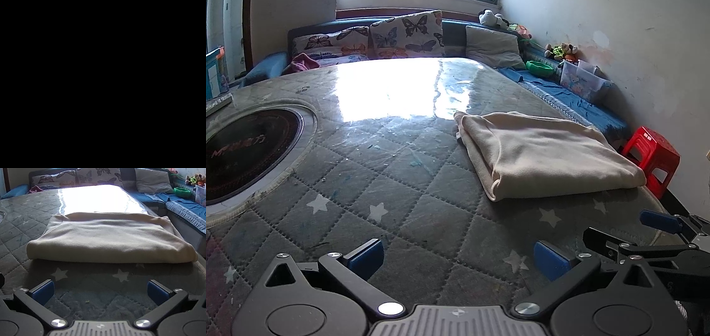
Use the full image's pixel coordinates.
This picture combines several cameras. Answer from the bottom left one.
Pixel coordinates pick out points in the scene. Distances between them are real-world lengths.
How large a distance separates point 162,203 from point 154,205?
0.109 meters

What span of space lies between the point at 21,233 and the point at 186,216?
1429mm

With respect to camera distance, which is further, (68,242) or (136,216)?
(136,216)

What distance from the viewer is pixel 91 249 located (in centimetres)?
20.8

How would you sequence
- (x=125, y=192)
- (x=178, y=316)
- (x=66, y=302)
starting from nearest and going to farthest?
(x=178, y=316)
(x=66, y=302)
(x=125, y=192)

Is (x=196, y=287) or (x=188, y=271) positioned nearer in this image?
(x=196, y=287)

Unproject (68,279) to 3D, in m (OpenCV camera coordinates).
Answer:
(-0.047, 0.038, 0.193)

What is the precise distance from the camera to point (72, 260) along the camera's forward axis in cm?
21.2

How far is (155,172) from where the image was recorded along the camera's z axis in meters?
1.817

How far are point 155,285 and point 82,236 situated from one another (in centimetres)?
15.9

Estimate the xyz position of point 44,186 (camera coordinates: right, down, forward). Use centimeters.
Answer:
(-73.9, -82.6, 158.7)

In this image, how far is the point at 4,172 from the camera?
59.68 inches

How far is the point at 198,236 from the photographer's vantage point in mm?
1127

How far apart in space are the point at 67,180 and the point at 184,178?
6.079ft

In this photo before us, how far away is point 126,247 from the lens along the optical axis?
212 millimetres

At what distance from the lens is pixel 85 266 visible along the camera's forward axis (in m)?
0.214

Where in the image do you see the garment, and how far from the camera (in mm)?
[108,239], 233 mm

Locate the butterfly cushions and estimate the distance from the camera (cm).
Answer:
(98, 171), 169.4 cm

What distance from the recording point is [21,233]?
29.6cm
